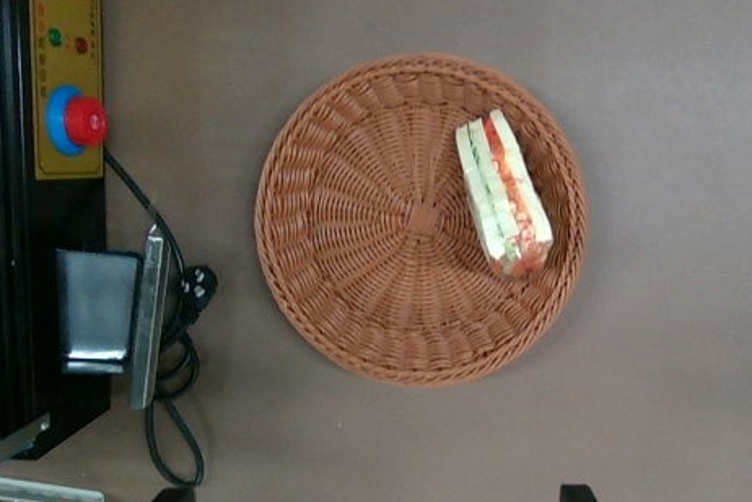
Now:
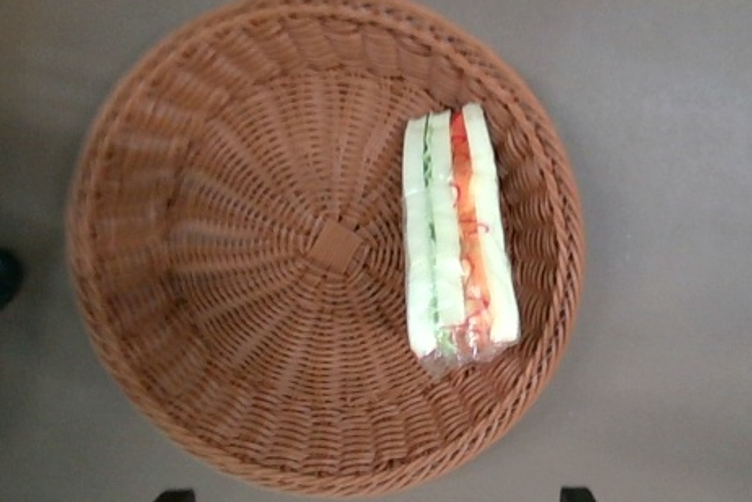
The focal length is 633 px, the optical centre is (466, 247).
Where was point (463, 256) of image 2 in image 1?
[510, 199]
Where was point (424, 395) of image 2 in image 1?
[497, 310]
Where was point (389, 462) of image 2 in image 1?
[484, 353]
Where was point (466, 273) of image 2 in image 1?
[514, 207]
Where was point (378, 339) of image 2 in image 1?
[460, 277]
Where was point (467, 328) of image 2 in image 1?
[522, 237]
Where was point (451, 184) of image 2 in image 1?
[493, 160]
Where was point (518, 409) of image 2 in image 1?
[561, 301]
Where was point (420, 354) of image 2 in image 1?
[496, 259]
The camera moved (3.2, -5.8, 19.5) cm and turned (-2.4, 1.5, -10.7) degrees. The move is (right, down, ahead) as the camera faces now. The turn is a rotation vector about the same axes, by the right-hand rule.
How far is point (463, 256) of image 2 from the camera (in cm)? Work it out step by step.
In image 1: (510, 199)
Lens distortion: small
Corrected for the turn = (510, 199) rotated by (2.4, -1.5, 10.7) degrees = (504, 180)
Parallax in y = 180 − 256 = -76 px
Pixels from centre = 180 − 247 = -67 px
Depth = (focal length × move down − pixels from centre × move ahead) ÷ parallax = (633 × (-5.8) − (-67) × 19.5) ÷ (-76) = (-3671.4 − (-1306.5)) ÷ (-76) = -2364.9 ÷ (-76) = 31.1 cm
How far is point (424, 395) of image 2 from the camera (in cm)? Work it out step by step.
In image 1: (497, 310)
Lens distortion: small
Corrected for the turn = (497, 310) rotated by (2.4, -1.5, 10.7) degrees = (471, 287)
Parallax in y = 287 − 395 = -108 px
Pixels from centre = 287 − 247 = 40 px
Depth = (focal length × move down − pixels from centre × move ahead) ÷ parallax = (633 × (-5.8) − 40 × 19.5) ÷ (-108) = (-3671.4 − 780) ÷ (-108) = -4451.4 ÷ (-108) = 41.2 cm
